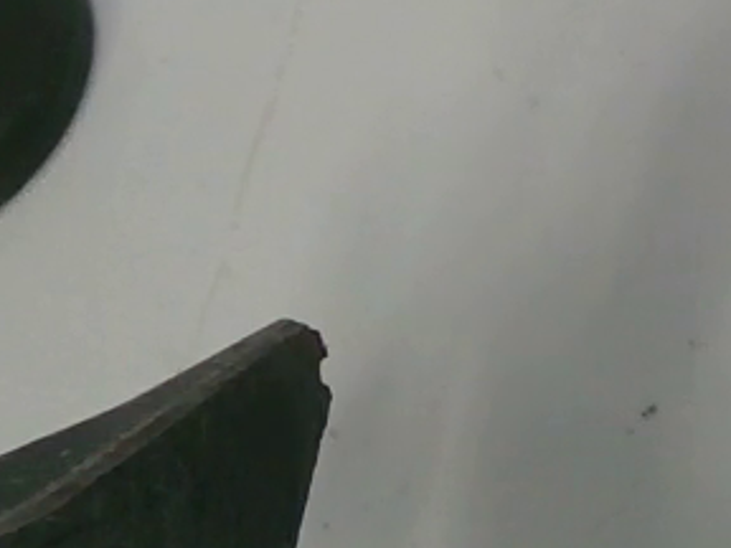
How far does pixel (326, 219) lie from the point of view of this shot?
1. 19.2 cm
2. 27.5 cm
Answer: 2.
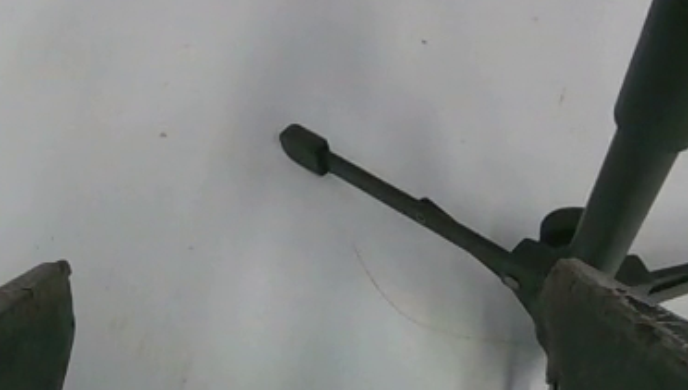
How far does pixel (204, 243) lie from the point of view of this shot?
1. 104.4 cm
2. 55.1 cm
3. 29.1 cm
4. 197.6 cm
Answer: 3.
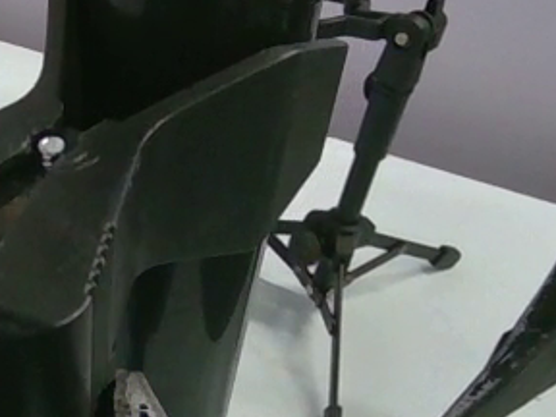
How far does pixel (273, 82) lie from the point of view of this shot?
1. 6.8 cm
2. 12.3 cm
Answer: 2.
